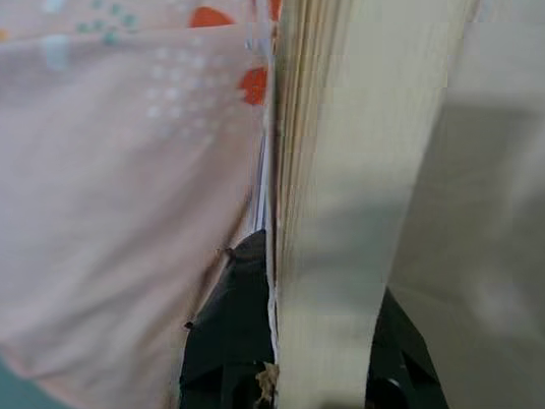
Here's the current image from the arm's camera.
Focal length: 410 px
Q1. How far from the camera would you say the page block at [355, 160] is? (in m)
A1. 0.063 m

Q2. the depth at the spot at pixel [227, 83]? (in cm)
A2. 24.7 cm

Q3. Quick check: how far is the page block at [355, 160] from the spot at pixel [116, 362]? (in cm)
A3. 25.5 cm

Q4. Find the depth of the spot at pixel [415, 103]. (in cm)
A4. 6.3 cm

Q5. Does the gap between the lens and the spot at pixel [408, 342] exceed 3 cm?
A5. yes

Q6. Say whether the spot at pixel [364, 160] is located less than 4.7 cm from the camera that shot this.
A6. no

